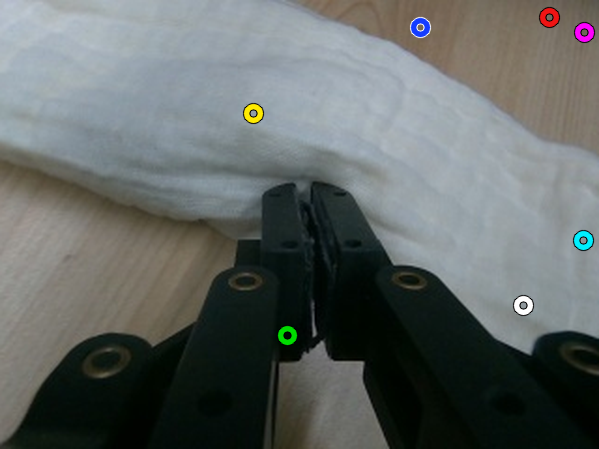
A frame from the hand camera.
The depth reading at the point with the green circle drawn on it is 7.6cm.
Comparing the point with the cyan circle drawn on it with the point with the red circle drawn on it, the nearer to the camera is the point with the cyan circle drawn on it.
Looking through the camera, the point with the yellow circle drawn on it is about 9.2cm away.
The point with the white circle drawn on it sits 11.1cm from the camera.
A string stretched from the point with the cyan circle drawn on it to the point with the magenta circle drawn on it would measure 10.0cm.
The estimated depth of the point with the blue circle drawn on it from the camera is 15.3cm.
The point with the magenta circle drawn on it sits 17.7cm from the camera.
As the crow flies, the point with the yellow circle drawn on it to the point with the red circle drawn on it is 15.3cm.
